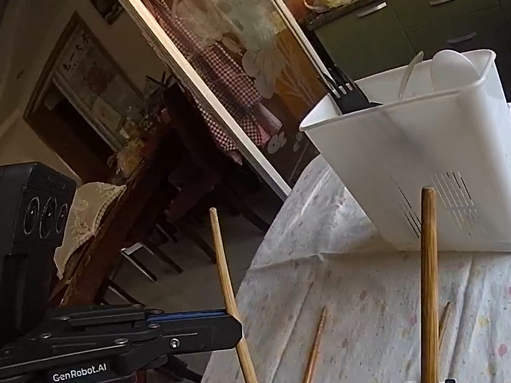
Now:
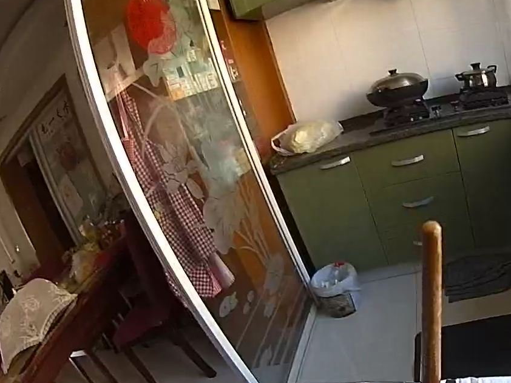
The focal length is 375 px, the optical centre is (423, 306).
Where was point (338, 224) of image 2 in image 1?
[383, 67]
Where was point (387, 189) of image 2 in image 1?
[428, 27]
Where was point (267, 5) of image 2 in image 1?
out of view
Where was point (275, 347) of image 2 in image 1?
hidden
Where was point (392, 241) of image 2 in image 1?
hidden
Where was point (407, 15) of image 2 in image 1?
out of view
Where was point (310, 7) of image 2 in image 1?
out of view
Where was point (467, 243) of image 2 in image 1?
out of view
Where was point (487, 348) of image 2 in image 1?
out of view
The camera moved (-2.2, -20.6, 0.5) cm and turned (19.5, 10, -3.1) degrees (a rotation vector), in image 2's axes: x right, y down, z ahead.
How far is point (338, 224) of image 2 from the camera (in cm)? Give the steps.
Match in image 1: (383, 67)
Lens distortion: too large to triangulate
Estimated depth ≈ 185.0 cm
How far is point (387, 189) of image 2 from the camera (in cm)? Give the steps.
Match in image 1: (428, 27)
Lens distortion: too large to triangulate
Estimated depth ≈ 173.5 cm
